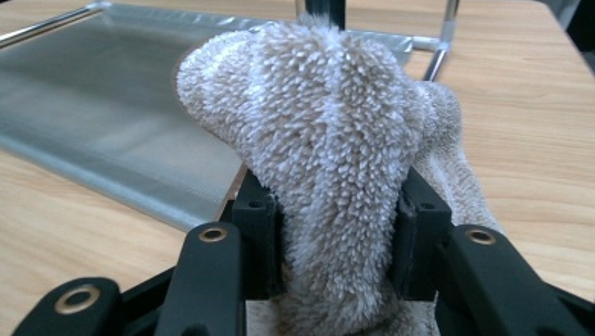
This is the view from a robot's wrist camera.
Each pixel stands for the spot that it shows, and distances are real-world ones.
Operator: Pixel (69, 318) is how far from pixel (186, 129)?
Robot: 20.1 cm.
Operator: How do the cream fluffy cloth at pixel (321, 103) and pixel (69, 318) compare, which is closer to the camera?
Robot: Pixel (69, 318).
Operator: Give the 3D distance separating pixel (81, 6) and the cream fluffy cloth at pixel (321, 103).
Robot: 58.8 cm.
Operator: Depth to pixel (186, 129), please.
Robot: 23.9 cm.
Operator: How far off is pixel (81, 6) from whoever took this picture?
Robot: 50.5 cm.
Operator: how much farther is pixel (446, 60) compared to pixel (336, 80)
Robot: 21.4 cm.
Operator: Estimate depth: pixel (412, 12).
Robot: 38.8 cm.
